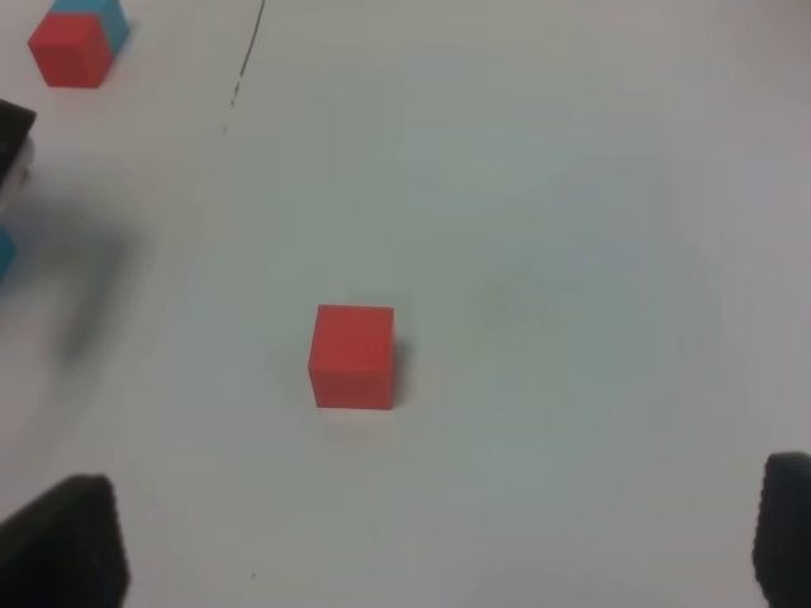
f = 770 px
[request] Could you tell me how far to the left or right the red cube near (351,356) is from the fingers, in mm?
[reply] Just about 23 mm to the left.
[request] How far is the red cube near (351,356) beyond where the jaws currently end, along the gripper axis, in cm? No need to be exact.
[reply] Estimated 25 cm.
